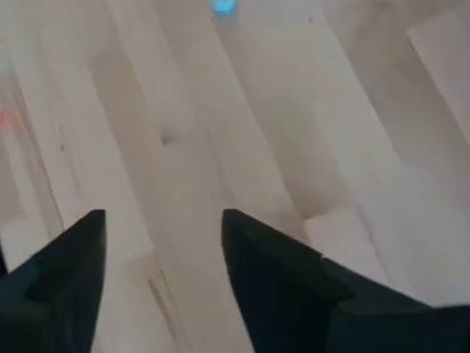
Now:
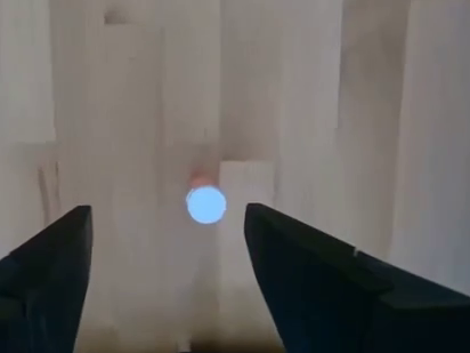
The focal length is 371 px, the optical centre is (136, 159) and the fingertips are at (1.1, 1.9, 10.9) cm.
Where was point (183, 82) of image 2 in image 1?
[240, 166]
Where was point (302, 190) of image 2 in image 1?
[401, 229]
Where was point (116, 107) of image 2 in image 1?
[194, 206]
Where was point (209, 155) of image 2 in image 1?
[290, 220]
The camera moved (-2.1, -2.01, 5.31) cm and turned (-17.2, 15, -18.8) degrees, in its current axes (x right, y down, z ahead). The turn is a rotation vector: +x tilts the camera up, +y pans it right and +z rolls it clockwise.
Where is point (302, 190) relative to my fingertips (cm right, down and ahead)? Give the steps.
Match in image 1: (401, 229)
Lens distortion: small
Corrected for the turn = (401, 229) rotated by (17.2, -15, 18.8) degrees = (257, 171)
Disparity in x = 257 - 302 = -45 px
Pixels from centre = 257 - 136 = 121 px
Depth = (focal length * move right - pixels from centre * move ahead) / disparity = (371 * (-2.1) - 121 * 5.31) / (-45) = (-779.1 - 642.51) / (-45) = -1421.61 / (-45) = 31.6 cm
Right of the camera ~ 14.3 cm
Down from the camera ~ 2.6 cm
Offset = (right, down, depth) - fingertips = (14.3, 2.6, 31.6) - (1.1, 1.9, 10.9) = (13.2, 0.7, 20.7) cm
Would the fingertips close on that exact spot? no
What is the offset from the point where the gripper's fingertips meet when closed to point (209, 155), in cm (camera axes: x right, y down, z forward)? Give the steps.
Match in image 1: (290, 220)
Lens distortion: small
Corrected for the turn = (290, 220) rotated by (17.2, -15, 18.8) degrees = (177, 136)
Disparity in x = 177 - 209 = -32 px
Pixels from centre = 177 - 136 = 41 px
Depth = (focal length * move right - pixels from centre * move ahead) / disparity = (371 * (-2.1) - 41 * 5.31) / (-32) = (-779.1 - 217.71) / (-32) = -996.81 / (-32) = 31.2 cm
Right of the camera = (x - centre x) * depth / focal length = (209 - 136) * 31.2 / 371 = 6.1 cm
Down from the camera = (y - centre y) * depth / focal length = (155 - 159) * 31.2 / 371 = -0.3 cm
Offset = (right, down, depth) - fingertips = (6.1, -0.3, 31.2) - (1.1, 1.9, 10.9) = (5.0, -2.2, 20.3) cm
Would the fingertips close on that exact spot? no
